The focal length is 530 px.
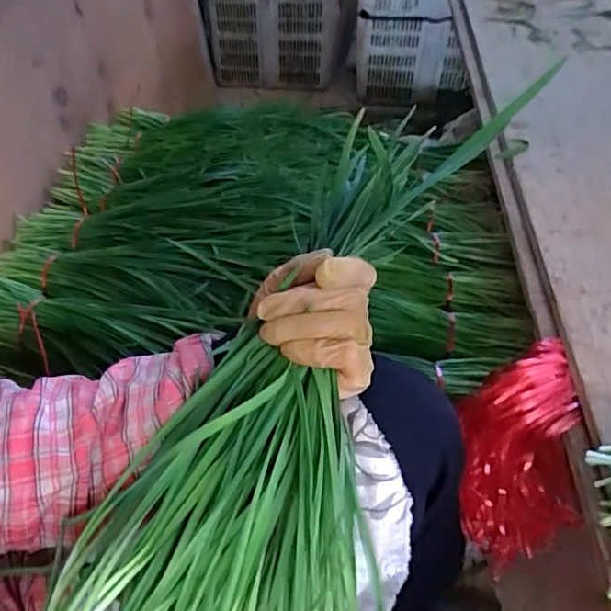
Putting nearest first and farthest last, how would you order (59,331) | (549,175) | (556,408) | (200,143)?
(556,408) < (59,331) < (549,175) < (200,143)

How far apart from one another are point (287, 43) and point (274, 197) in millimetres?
1158

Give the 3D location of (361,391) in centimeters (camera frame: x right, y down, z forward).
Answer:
(3.1, 5.3, 32.8)

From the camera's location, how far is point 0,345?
59.8 centimetres

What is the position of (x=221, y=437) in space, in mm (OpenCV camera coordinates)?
(-46, 71, 275)

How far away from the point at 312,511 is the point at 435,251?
60.3cm

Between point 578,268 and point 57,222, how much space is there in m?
0.662

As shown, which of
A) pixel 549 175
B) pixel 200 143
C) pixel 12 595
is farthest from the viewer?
pixel 200 143

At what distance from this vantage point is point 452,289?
76.6 centimetres

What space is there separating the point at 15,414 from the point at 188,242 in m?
0.414

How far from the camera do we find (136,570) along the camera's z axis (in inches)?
9.70

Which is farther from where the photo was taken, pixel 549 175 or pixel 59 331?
pixel 549 175

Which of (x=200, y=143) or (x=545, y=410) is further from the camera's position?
(x=200, y=143)

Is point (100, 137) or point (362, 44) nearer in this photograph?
point (100, 137)

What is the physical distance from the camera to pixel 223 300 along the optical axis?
2.097 feet

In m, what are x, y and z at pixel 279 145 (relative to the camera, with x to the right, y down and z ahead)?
(-0.052, -0.259, 0.900)

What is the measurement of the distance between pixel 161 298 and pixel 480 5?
0.868m

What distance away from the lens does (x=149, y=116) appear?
104.6cm

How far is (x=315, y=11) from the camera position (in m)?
1.569

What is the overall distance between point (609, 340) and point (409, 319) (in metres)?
0.244

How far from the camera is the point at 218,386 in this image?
302mm

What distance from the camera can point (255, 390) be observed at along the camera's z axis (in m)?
0.291

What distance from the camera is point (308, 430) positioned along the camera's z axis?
0.962ft
